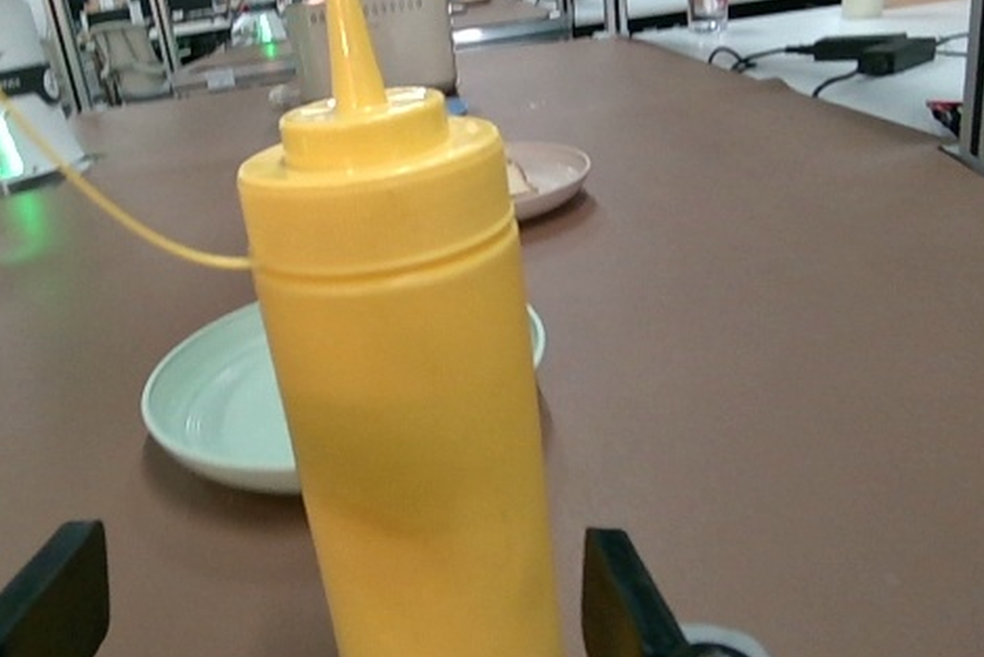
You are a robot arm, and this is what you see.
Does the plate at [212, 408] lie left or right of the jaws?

left

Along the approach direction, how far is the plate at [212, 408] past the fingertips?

9.3 in

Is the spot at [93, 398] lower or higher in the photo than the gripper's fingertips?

higher

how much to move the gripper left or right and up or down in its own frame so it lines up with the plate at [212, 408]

left by 3.3 in, down by 1.8 in

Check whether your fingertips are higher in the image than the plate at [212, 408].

no

